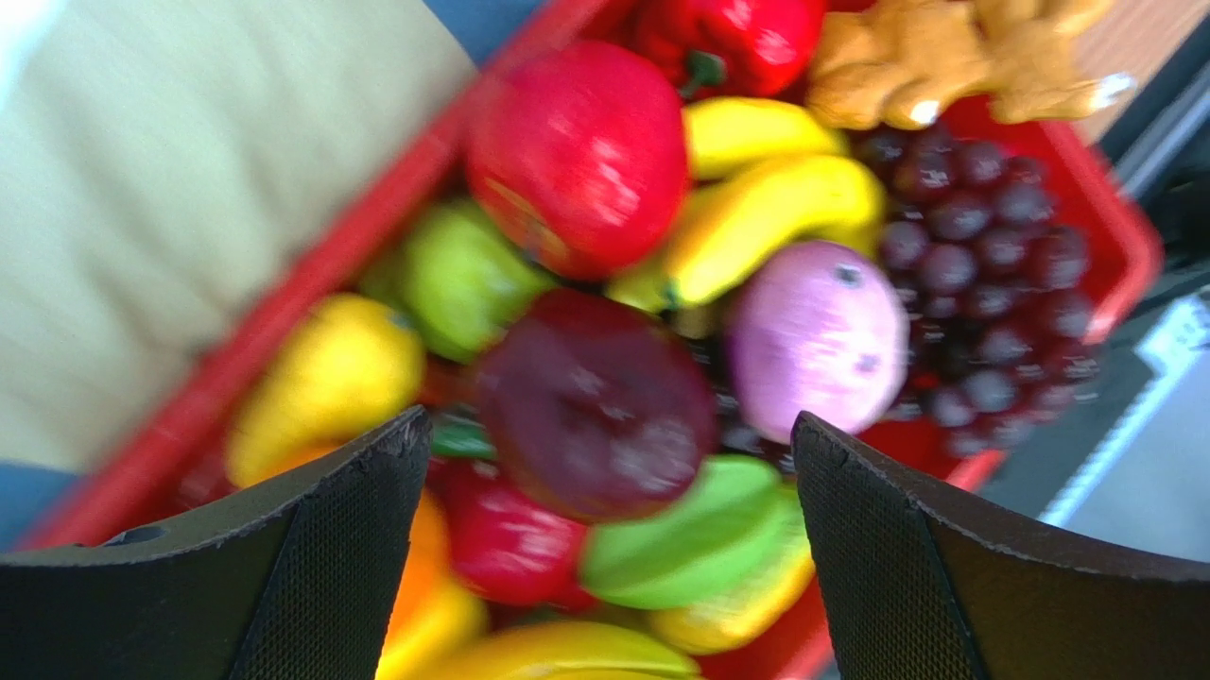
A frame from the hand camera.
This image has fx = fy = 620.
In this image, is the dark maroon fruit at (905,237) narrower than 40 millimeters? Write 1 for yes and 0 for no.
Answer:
1
